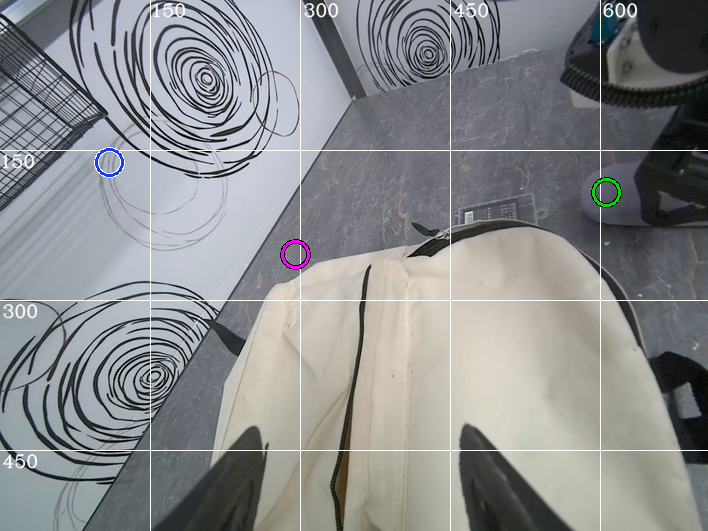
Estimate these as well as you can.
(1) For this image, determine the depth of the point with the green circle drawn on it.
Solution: 28.5 centimetres
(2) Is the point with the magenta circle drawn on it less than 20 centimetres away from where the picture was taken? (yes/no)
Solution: no
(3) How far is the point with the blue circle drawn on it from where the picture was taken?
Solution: 46.8 centimetres
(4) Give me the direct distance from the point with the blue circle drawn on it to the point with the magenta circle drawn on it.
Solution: 30.7 centimetres
